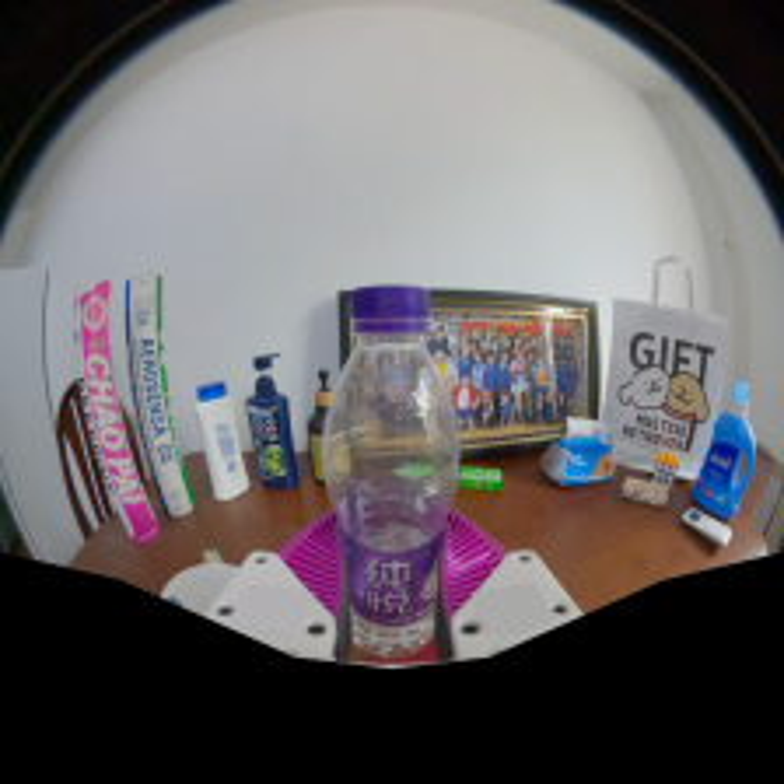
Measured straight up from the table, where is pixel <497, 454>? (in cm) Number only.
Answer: 0.0
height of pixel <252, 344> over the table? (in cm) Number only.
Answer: 25.0
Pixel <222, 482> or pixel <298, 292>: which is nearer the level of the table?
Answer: pixel <222, 482>
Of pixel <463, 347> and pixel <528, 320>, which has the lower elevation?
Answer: pixel <463, 347>
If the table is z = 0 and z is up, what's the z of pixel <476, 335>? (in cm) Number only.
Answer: 25.5
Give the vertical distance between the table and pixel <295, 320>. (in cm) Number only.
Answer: 29.6
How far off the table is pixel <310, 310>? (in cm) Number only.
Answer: 31.3
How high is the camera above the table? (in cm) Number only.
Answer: 28.8
